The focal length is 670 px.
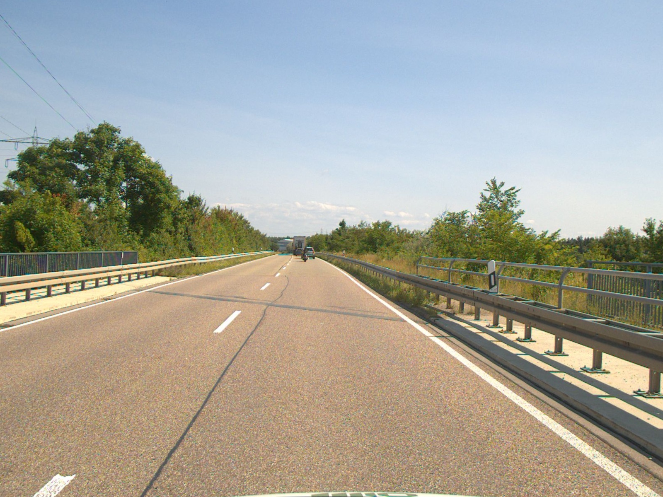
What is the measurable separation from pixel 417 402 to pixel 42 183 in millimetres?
38628

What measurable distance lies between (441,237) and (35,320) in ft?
138

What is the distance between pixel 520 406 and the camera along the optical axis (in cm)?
663

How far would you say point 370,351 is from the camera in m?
10.1

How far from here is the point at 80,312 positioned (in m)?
15.5

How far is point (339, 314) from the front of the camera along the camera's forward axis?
15.9 metres

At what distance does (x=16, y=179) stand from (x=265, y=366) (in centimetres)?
3634

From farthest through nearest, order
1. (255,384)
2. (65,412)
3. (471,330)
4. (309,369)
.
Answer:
(471,330), (309,369), (255,384), (65,412)

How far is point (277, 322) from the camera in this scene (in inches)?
539

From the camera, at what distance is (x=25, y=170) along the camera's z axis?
39.6 meters

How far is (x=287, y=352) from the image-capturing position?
9.73 metres

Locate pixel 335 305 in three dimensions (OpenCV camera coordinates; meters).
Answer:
(0.11, 1.48, 18.34)

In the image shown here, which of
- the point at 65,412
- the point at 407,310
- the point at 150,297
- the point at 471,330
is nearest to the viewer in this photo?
the point at 65,412

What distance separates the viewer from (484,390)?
732cm

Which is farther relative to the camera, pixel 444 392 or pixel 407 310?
pixel 407 310

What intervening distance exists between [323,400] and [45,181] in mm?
38145

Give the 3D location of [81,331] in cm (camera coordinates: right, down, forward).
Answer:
(-445, 142, 1192)

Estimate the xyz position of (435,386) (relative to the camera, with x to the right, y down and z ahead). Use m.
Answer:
(1.17, 1.49, 7.57)

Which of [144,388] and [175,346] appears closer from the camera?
[144,388]

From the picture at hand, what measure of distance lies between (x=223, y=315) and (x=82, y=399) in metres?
8.54

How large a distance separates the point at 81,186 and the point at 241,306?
24.6 meters

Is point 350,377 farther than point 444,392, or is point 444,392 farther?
point 350,377

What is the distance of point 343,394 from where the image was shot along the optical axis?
6.95 m
